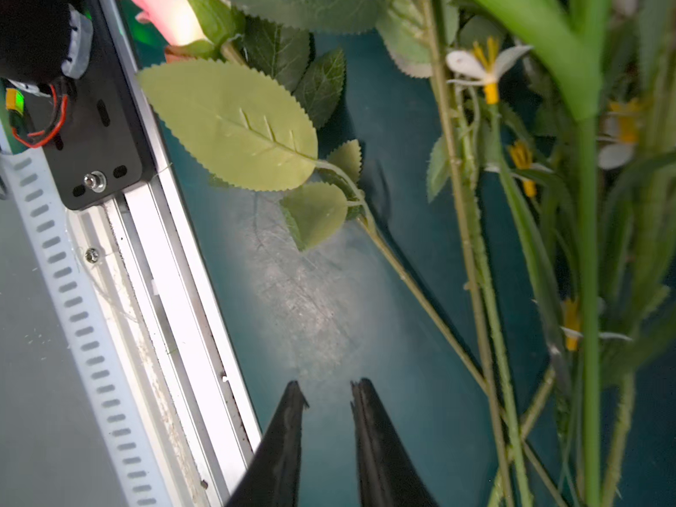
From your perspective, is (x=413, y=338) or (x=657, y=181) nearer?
(x=657, y=181)

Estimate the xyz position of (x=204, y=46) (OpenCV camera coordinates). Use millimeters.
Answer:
(-57, -83, 117)

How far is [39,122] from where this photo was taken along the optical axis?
0.176 meters

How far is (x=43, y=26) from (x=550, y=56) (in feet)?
0.809

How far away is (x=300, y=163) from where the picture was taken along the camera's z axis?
0.127 metres

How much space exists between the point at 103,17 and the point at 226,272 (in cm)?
16.6

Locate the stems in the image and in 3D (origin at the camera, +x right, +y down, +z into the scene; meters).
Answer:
[493, 311], at (0.084, 0.029, 0.163)

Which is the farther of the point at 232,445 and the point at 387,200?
the point at 232,445

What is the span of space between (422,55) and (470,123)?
0.036m

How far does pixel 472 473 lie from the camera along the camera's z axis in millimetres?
182

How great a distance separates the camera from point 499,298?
164 mm

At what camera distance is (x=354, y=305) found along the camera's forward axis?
0.580ft

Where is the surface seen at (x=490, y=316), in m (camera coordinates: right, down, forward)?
(0.082, 0.032, 0.164)

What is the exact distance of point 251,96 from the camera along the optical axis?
109 mm

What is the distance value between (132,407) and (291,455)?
20.0 centimetres

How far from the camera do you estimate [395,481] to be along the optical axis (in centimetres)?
6.5

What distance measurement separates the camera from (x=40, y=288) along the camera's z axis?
209 millimetres

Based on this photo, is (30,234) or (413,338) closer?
(413,338)
